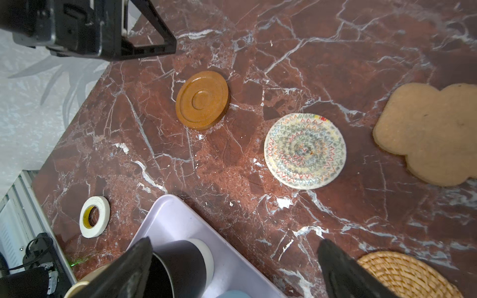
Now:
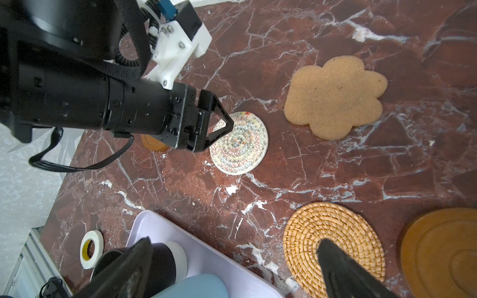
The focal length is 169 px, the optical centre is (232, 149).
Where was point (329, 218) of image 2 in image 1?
[413, 277]
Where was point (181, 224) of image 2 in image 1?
[212, 223]
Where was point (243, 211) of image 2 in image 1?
[295, 233]
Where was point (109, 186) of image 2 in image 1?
[125, 152]
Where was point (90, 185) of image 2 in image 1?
[101, 143]
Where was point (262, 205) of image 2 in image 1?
[322, 234]
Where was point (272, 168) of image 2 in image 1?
[343, 194]
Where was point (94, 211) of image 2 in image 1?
[102, 174]
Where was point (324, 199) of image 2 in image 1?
[407, 251]
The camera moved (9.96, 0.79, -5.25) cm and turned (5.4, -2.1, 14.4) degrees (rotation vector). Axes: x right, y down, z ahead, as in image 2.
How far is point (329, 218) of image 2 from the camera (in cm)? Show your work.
Same point in image 1: (413, 277)
Lens distortion: small, but non-square pixels can throw off triangulation
Depth: about 20.9 cm
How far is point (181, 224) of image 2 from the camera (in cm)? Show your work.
Same point in image 1: (212, 223)
Lens distortion: small, but non-square pixels can throw off triangulation
Depth: about 30.4 cm
